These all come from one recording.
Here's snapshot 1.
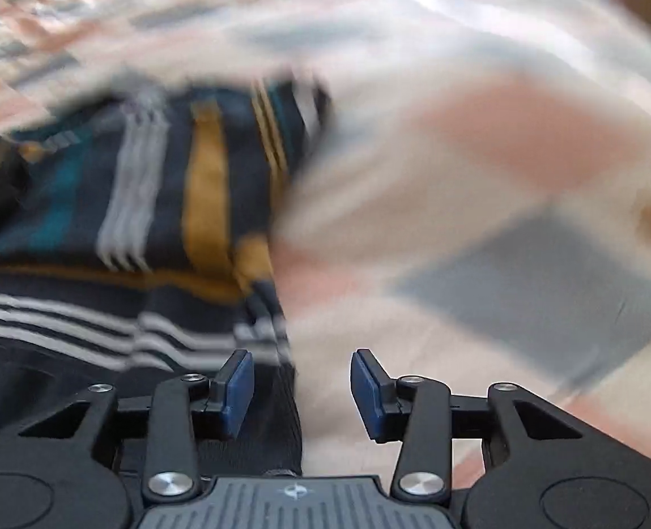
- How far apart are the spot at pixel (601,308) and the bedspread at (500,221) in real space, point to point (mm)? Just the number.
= 93
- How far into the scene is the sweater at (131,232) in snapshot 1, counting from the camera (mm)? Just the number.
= 287
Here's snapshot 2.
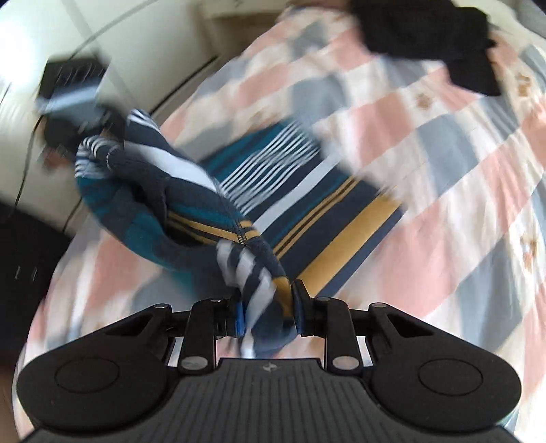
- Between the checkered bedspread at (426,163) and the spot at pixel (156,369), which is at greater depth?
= checkered bedspread at (426,163)
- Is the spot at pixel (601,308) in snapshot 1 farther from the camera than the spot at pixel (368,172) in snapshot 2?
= no
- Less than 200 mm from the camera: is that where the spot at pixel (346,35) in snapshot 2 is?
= no
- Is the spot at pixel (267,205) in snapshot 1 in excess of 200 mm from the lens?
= yes
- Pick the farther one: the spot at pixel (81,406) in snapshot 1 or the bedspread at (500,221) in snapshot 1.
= bedspread at (500,221) in snapshot 1
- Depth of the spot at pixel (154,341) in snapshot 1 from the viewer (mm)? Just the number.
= 235
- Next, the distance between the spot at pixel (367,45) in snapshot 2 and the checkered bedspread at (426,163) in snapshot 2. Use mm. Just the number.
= 343
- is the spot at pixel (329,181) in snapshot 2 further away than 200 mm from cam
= yes
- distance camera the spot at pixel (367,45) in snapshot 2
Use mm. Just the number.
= 446
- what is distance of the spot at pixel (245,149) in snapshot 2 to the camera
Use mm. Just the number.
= 368
